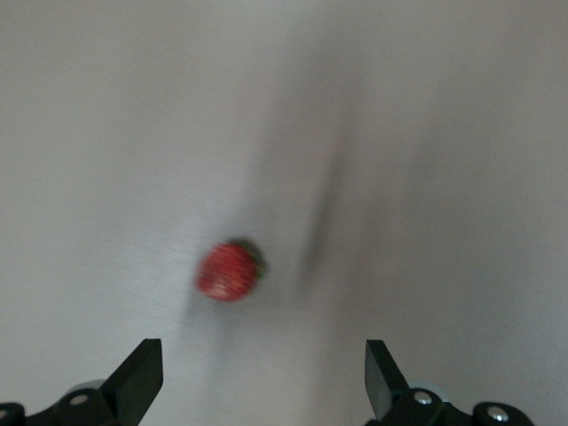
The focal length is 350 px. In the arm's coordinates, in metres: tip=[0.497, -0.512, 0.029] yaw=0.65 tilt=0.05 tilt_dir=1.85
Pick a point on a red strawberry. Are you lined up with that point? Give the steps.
Red strawberry: pixel (227, 274)
Going straight down, the gripper lands at: (268, 318)
Gap right in the image: about -0.021 m
Gap up in the image: about 0.031 m
Image right, in the arm's axes = (cos(yaw), sin(yaw)) = (cos(0.65), sin(0.65)) = (0.796, 0.605)
Image up, in the arm's axes = (-sin(yaw), cos(yaw)) = (-0.605, 0.796)
Move = gap right * image right + gap up * image up = -0.021 * (0.796, 0.605) + 0.031 * (-0.605, 0.796) = (-0.035, 0.012) m
Goal = tip + move = (0.497, -0.512) + (-0.035, 0.012) = (0.462, -0.500) m
Distance to move = sqrt((-0.035)^2 + 0.012^2) = 0.037 m
Lined up (within 0.02 m)? 0.037 >= 0.02, so no
